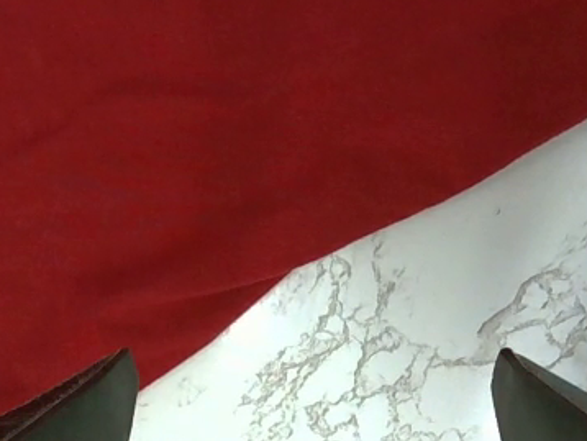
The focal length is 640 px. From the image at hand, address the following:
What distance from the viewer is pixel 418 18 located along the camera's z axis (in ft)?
0.63

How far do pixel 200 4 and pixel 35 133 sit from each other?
83mm

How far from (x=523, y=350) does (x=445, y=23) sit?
105 millimetres

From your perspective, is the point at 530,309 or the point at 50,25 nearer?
the point at 530,309

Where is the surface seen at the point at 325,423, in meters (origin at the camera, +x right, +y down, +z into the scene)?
(0.012, 0.076, 0.232)

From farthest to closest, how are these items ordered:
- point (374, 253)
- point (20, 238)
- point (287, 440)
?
point (20, 238) > point (287, 440) > point (374, 253)

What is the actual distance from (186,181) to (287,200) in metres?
0.04

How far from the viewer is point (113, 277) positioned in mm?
245

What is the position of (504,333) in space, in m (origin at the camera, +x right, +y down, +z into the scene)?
(0.070, 0.037, 0.206)

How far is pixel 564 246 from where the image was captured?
0.643 ft

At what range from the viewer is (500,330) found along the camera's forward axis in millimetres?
206

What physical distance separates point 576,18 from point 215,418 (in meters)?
0.18

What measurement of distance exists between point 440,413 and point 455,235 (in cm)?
6.4

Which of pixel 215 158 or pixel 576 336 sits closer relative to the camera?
pixel 576 336

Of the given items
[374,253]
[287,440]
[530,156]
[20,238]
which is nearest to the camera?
[530,156]

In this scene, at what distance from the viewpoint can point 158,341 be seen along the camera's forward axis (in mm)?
243

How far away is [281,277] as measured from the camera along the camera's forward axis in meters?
0.23

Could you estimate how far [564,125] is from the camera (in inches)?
6.99

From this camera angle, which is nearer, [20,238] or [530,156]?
[530,156]

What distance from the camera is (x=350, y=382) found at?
227 mm

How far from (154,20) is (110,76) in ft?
0.09

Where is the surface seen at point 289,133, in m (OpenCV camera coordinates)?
(-0.001, -0.028, 0.211)

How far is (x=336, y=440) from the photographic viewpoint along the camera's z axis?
0.23 m
